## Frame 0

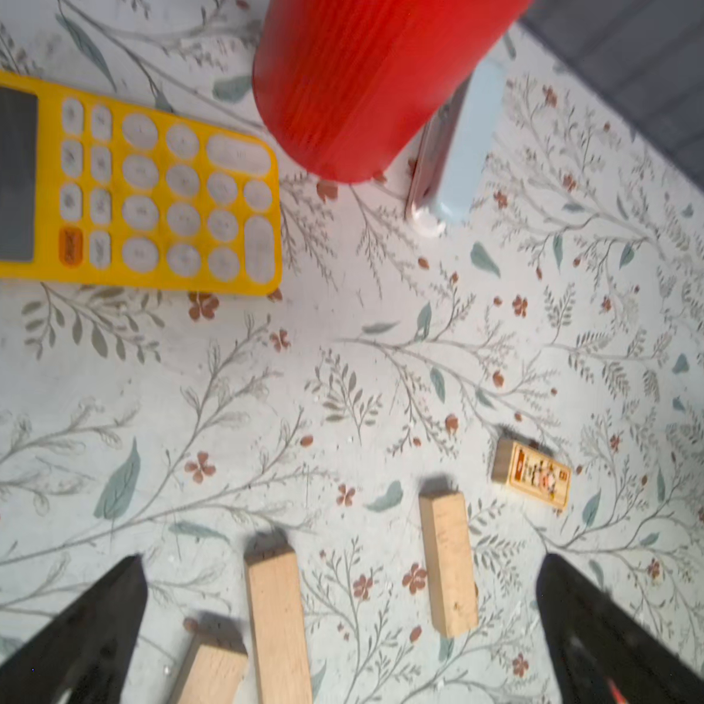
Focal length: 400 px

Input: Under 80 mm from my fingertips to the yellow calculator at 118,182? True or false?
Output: False.
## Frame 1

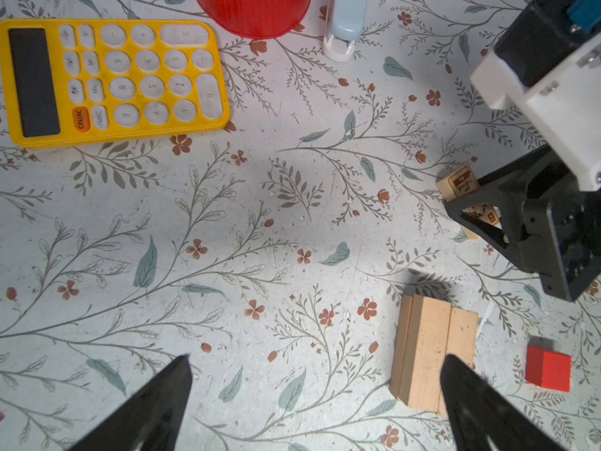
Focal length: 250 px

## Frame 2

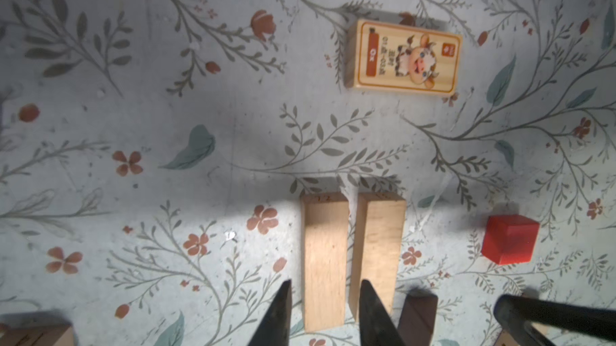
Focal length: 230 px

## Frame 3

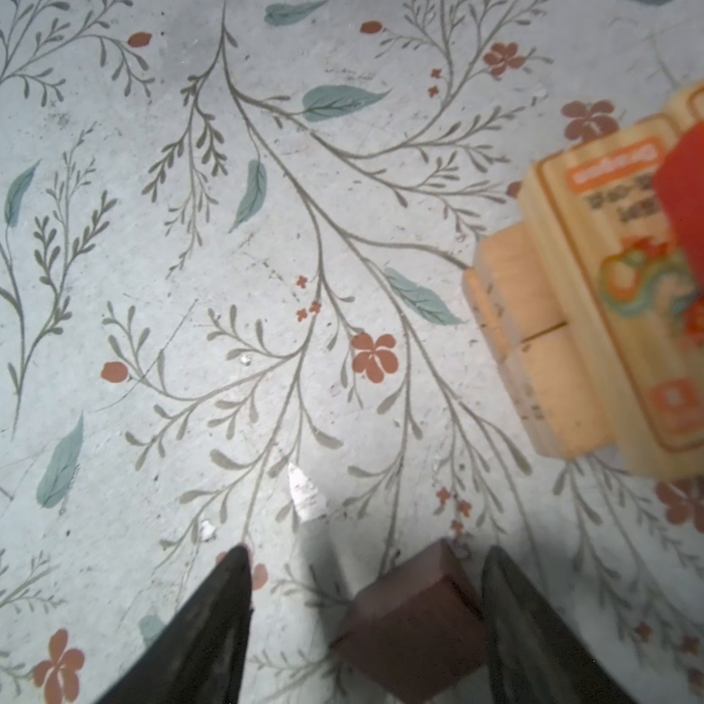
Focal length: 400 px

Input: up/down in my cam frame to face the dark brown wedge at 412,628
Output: Down.
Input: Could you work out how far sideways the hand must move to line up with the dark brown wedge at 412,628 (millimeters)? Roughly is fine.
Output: 12 mm to the right.
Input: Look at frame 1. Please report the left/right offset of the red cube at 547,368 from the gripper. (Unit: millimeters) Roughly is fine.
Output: 207 mm to the right.
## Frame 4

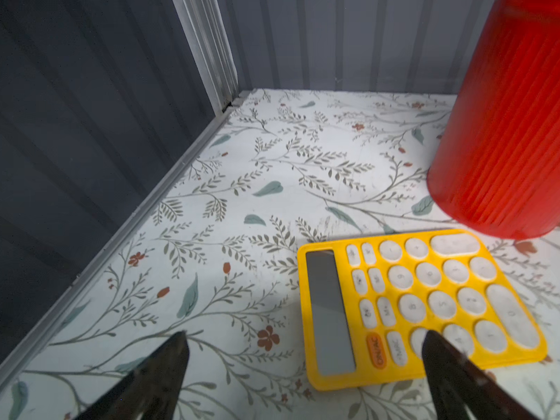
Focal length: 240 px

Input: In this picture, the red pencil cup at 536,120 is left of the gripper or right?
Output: Right.
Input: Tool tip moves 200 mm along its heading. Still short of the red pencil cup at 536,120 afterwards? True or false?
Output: False.
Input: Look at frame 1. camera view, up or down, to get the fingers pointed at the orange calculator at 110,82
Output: Up.
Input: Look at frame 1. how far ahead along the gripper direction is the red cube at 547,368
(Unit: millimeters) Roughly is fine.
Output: 83 mm.
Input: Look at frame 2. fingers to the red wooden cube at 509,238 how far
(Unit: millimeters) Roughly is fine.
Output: 144 mm.
